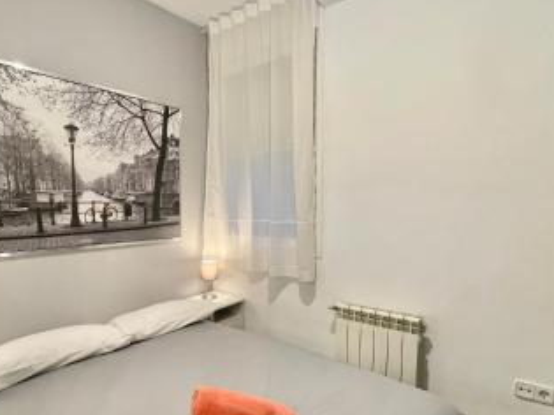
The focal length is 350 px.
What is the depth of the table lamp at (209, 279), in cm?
274.2
